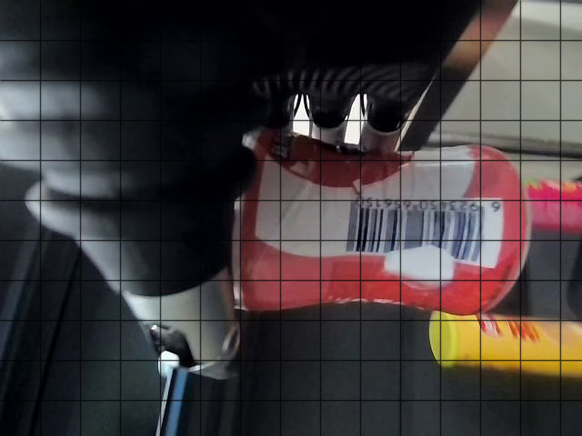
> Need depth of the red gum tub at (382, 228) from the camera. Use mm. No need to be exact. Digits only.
92
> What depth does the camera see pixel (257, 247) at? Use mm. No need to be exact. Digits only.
89
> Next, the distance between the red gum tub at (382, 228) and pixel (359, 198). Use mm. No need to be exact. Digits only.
13
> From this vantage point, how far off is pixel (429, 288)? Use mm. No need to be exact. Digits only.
95
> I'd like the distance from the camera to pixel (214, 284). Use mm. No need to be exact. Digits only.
73
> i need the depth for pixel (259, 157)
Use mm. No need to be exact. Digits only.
88
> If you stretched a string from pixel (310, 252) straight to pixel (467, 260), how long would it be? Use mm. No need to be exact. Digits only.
52
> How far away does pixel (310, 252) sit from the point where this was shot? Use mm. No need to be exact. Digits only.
92
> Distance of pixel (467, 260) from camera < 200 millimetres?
Yes.
